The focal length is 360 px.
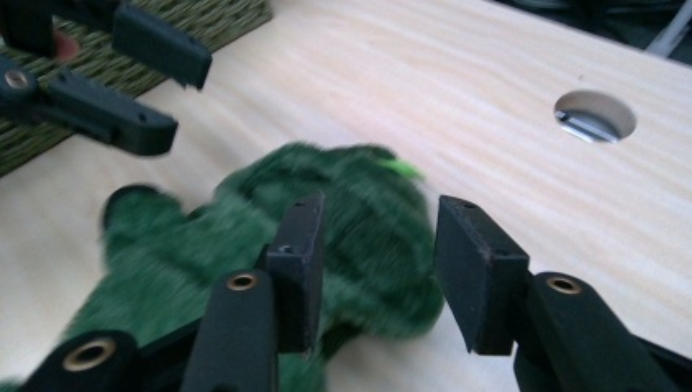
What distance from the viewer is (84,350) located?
0.171 ft

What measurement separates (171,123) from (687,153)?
287mm

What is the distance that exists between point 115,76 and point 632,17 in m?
1.762

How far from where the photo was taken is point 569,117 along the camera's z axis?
0.831 feet

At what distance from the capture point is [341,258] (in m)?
0.150

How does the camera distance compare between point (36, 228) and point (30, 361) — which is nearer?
point (30, 361)

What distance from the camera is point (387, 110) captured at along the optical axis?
0.263 meters

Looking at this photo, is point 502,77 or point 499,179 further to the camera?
point 502,77

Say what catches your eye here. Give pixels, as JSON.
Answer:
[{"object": "basket", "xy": [228, 15]}]

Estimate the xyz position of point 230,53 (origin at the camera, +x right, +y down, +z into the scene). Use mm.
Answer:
(-105, -130, 323)

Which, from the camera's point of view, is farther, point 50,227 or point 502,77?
point 502,77

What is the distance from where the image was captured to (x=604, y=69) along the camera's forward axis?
0.869 feet

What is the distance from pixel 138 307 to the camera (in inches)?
5.28

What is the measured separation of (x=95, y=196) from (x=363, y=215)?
20.2 cm

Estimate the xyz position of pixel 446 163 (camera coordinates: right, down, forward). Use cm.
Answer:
(6.5, -2.1, 23.1)

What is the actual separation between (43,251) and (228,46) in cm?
21.9

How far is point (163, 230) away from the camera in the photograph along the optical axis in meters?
0.169

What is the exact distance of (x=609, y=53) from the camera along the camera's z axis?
0.274m
